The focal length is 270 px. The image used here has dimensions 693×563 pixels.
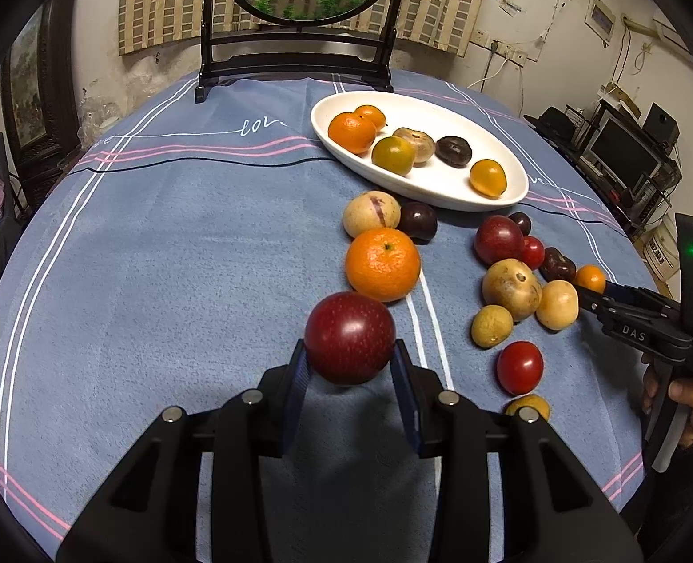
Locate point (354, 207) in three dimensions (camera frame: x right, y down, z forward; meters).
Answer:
(0.005, -0.048, 0.174)

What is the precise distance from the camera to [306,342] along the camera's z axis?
109mm

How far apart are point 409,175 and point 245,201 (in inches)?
6.03

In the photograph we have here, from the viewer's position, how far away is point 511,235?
0.177m

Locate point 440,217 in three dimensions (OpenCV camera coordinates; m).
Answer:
(0.081, -0.055, 0.221)

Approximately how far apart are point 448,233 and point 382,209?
7.5 cm

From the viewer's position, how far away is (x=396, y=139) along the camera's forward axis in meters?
0.211

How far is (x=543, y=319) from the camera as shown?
166 millimetres

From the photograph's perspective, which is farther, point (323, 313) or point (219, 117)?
point (219, 117)

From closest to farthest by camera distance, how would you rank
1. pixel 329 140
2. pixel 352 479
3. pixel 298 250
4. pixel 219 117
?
pixel 352 479, pixel 298 250, pixel 329 140, pixel 219 117

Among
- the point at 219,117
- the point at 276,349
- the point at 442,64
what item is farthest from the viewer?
the point at 442,64

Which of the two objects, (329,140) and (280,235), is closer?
(280,235)

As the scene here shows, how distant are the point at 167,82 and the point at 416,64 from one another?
3.588 feet

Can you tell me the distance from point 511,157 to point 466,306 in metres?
0.240

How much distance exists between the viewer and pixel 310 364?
0.110 meters

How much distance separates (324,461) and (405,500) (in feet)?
0.150

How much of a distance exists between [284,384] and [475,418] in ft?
0.200

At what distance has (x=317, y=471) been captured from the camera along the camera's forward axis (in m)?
0.105

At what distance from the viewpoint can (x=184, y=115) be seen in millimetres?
284

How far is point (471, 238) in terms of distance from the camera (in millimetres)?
214

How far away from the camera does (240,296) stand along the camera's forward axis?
15.4 cm

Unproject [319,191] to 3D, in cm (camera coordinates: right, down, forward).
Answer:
(-2.3, -7.4, 21.7)

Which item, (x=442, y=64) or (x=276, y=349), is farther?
(x=442, y=64)
